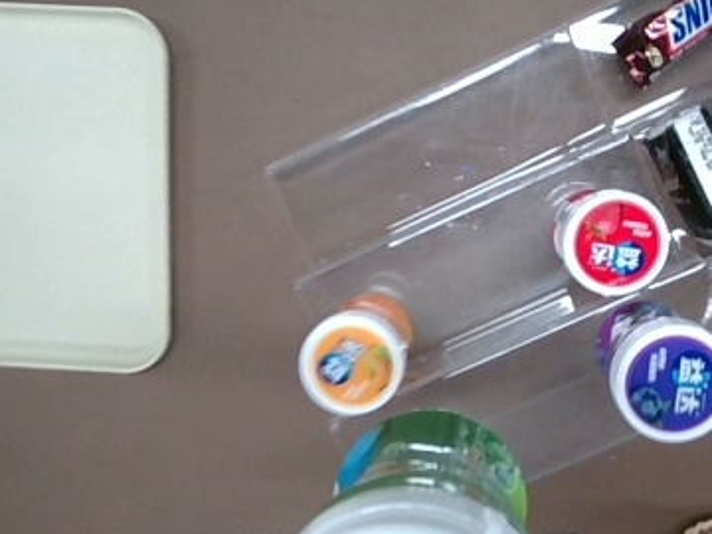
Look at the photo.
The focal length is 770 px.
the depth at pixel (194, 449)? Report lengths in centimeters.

61.5 cm

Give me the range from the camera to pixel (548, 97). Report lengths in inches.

21.3 in

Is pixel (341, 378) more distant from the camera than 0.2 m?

Yes

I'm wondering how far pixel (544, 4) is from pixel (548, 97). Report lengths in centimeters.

6.5 cm

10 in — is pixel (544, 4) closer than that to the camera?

No

